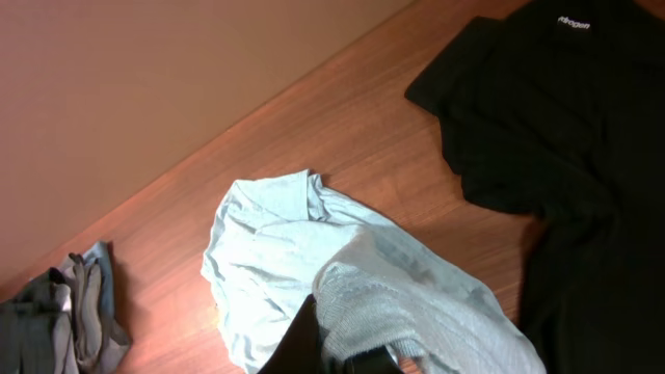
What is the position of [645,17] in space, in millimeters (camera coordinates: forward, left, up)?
(461, -435, 232)

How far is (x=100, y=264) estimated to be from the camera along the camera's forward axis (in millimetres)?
743

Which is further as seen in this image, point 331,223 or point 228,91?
point 228,91

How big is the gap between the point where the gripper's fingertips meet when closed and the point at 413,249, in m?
0.41

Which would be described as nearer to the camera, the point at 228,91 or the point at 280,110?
the point at 228,91

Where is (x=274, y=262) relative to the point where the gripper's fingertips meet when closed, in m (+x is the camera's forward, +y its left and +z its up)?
(0.492, 0.095, -0.098)

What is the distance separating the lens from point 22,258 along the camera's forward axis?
0.86m

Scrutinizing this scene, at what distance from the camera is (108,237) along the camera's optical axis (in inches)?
31.36

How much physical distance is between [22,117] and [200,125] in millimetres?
276

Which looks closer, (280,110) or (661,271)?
(661,271)

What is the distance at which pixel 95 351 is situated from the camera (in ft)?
2.09

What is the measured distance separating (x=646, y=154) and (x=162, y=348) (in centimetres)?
81.1

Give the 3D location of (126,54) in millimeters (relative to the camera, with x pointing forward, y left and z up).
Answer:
(509, 309, 200)

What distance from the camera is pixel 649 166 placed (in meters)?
0.40

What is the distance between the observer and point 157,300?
0.67 m

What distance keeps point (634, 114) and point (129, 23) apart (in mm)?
685

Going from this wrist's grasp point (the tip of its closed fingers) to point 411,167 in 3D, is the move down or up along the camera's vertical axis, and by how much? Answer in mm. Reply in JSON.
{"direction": "up", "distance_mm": 64}

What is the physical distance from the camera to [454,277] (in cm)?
44.2

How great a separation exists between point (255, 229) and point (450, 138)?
37.5 centimetres

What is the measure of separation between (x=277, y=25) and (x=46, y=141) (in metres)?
0.46

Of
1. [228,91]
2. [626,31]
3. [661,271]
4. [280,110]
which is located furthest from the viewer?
[280,110]

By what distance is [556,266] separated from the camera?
1.343ft

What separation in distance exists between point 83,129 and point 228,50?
0.975 feet

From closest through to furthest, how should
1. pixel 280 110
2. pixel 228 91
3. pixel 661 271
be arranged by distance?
pixel 661 271 < pixel 228 91 < pixel 280 110

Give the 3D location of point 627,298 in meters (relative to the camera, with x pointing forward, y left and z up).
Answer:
(0.375, -0.334, -0.127)

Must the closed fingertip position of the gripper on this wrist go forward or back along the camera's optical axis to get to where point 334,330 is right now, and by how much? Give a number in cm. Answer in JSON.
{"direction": "back", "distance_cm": 2.5}

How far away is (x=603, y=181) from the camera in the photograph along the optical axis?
40.9 centimetres
